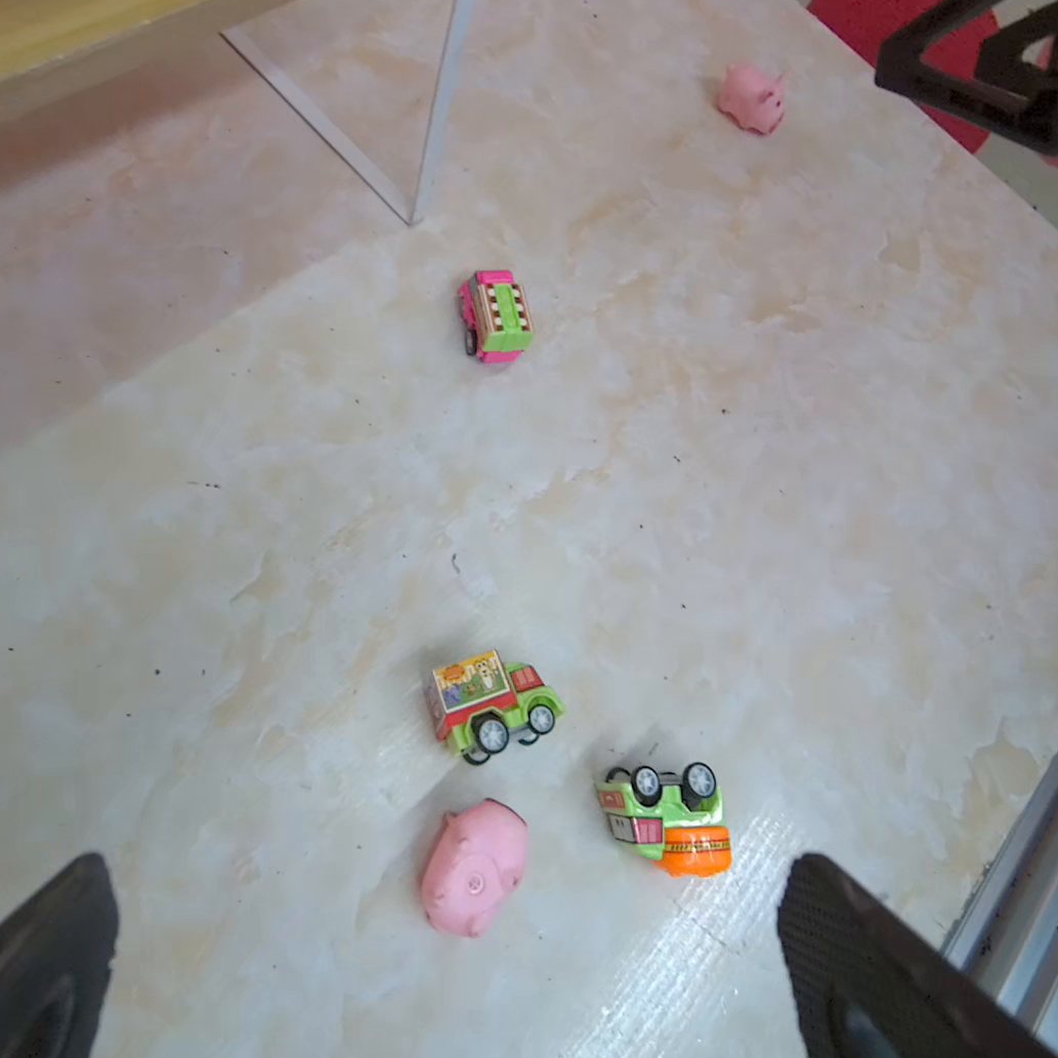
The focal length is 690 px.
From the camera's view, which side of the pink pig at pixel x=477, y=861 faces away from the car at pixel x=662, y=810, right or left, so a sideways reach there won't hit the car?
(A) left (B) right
(A) left
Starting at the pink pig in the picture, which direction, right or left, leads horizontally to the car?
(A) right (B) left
(A) right
